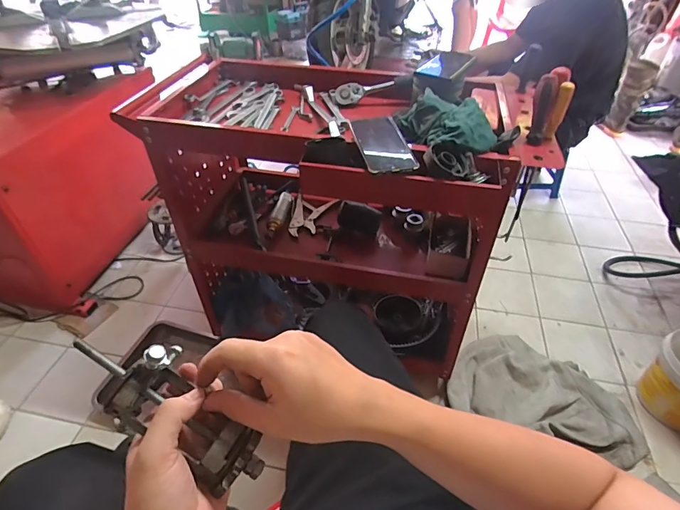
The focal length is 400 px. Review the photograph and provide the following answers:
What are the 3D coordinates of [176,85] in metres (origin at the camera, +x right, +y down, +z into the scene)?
(-0.346, -0.357, 0.852)

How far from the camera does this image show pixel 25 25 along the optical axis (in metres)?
1.16

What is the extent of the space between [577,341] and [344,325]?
88.9 centimetres

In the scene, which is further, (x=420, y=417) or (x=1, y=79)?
(x=1, y=79)

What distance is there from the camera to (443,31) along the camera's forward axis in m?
2.03

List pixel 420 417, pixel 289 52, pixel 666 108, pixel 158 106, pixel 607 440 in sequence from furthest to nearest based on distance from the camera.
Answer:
pixel 289 52
pixel 666 108
pixel 607 440
pixel 158 106
pixel 420 417

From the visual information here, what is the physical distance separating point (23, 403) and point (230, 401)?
3.715ft

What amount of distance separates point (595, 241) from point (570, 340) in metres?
0.53

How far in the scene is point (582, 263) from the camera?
1.39 metres

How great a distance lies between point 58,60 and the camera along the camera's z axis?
1145 millimetres

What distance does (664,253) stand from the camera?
4.502 ft

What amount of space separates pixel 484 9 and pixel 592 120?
1.21m

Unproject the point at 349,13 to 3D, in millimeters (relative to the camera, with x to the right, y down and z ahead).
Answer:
(33, -833, 1391)

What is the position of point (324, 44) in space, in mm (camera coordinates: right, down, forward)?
(-51, -701, 1346)

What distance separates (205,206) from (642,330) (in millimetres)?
1283

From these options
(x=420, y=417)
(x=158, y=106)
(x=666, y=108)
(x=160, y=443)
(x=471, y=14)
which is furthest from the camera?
(x=471, y=14)

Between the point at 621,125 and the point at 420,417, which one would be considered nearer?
the point at 420,417

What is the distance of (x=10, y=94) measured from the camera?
120.7 centimetres

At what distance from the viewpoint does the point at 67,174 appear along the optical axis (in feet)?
4.16

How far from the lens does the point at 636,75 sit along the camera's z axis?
1.60 m

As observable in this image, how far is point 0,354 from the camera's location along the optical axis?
3.809 feet

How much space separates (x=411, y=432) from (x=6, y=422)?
3.735 feet

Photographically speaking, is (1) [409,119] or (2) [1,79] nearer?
(1) [409,119]
